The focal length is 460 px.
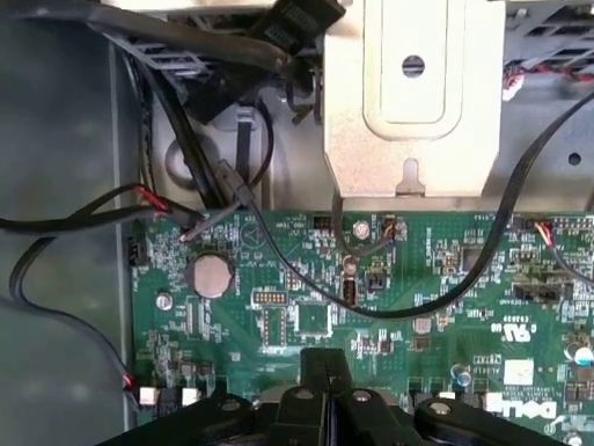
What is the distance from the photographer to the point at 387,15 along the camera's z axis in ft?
0.412

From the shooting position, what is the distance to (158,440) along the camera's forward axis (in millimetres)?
88

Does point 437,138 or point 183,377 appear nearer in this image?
point 437,138

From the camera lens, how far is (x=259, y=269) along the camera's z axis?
218mm

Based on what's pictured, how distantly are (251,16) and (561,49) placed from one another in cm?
11.7

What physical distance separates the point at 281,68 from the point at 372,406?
9.3 cm

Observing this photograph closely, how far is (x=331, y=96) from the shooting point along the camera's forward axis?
5.03 inches

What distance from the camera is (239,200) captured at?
0.625 ft

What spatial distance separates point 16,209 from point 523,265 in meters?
0.207

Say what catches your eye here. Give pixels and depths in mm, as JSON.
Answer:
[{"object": "green motherboard", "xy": [301, 301], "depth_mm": 217}, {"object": "metal bracket", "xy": [410, 81], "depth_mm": 126}]

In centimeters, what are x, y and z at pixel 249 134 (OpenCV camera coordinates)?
(-2.4, -4.4, 22.8)

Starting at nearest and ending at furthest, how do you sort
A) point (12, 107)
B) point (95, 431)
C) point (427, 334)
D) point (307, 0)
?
point (307, 0) < point (12, 107) < point (95, 431) < point (427, 334)

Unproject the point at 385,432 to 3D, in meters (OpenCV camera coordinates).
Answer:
(0.018, 0.042, 0.090)

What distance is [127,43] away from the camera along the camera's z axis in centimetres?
16.4

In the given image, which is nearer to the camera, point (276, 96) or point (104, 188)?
point (104, 188)

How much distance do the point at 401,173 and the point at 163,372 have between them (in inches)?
6.39

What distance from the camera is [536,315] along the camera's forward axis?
211 millimetres

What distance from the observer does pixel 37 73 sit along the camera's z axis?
158 millimetres
